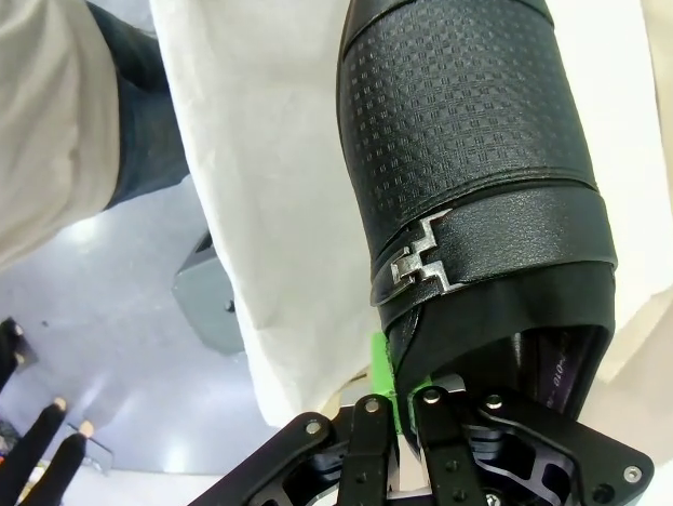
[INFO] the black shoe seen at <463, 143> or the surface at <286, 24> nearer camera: black shoe seen at <463, 143>
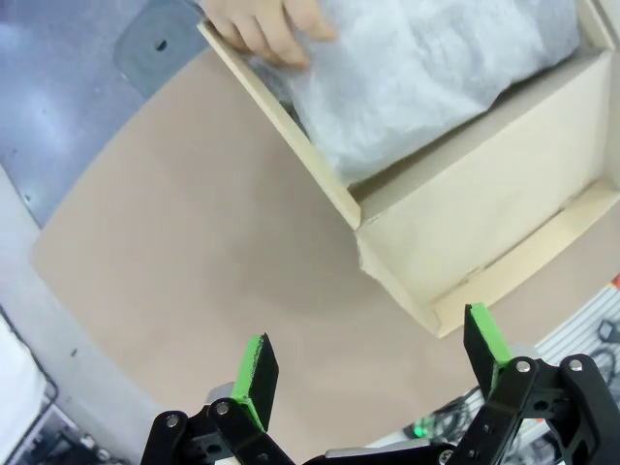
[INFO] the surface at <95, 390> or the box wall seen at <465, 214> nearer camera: box wall seen at <465, 214>
